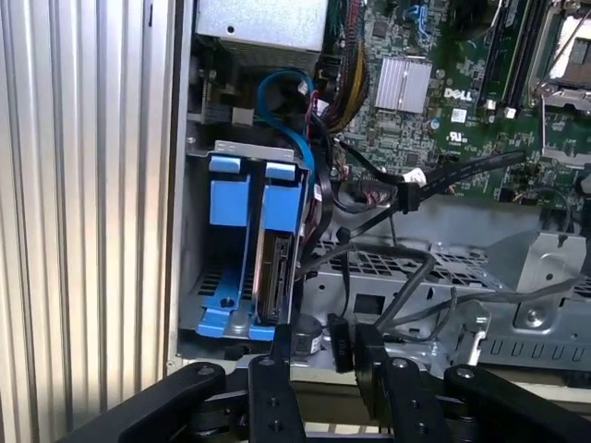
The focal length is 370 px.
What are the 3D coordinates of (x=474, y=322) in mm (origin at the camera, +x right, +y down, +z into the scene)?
(119, 65, 242)

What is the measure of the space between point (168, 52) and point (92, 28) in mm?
67

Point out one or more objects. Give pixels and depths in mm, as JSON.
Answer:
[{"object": "disk", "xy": [274, 269], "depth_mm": 229}]

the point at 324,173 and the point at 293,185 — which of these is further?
the point at 324,173

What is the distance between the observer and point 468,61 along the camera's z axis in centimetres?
32.1

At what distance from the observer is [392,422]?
8.3 centimetres

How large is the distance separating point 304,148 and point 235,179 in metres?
0.063

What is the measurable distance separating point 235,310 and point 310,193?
0.098 m

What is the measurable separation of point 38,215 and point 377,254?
0.335 m

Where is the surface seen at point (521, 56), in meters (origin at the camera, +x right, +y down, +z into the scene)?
(0.192, -0.144, 0.307)

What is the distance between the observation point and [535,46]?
12.17 inches

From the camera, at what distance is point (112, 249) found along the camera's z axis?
0.374 metres

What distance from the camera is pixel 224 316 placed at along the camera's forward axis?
0.247 meters

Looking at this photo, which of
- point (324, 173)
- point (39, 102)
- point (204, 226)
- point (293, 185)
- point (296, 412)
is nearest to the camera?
point (296, 412)

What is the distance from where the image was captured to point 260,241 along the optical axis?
226 millimetres

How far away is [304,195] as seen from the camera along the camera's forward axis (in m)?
0.216

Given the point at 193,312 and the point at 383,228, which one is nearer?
the point at 193,312

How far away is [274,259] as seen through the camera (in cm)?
22.7
